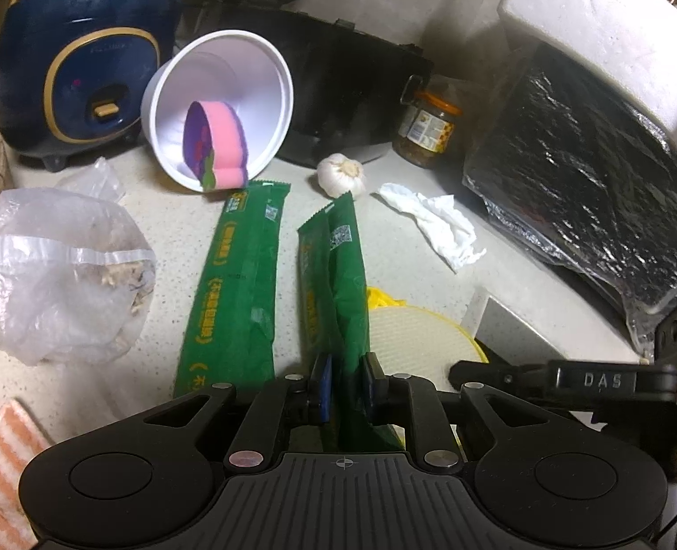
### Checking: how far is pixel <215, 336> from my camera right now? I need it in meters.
Pixel <215, 336> sits 0.165 meters from the camera.

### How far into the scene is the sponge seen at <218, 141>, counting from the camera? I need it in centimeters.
The sponge seen at <218, 141> appears at a camera distance of 23.5 centimeters.

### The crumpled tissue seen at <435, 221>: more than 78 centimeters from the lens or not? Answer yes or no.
No.

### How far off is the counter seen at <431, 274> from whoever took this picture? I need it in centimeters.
Along the camera's viewing axis, the counter seen at <431, 274> is 28.8 centimeters out.

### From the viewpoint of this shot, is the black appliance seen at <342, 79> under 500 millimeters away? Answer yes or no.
Yes.

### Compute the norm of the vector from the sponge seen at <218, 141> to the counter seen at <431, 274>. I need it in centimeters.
In the real scene, the sponge seen at <218, 141> and the counter seen at <431, 274> are separated by 21.7 centimeters, point to point.

